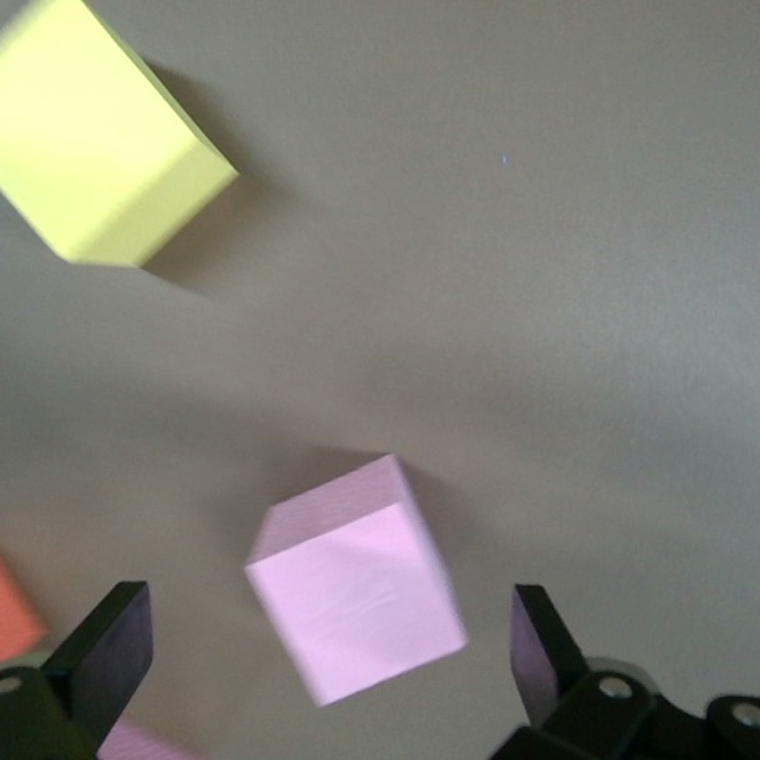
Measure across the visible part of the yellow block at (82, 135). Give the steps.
Physical size ~ 6.1 cm
Endpoints: (11, 203), (151, 72)
Apparent size = sqrt((151 - 11)**2 + (203 - 72)**2) = 192 px
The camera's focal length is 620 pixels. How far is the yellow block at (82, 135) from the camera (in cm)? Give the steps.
Distance = focal length * physical size / apparent size = 620 * 6.1 / 192 = 19.7 cm
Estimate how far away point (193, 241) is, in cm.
25.8
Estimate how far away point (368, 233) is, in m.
0.257
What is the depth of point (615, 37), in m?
0.242
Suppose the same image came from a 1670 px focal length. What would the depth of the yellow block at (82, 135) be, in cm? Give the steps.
Distance = focal length * physical size / apparent size = 1670 * 6.1 / 192 = 53.1 cm
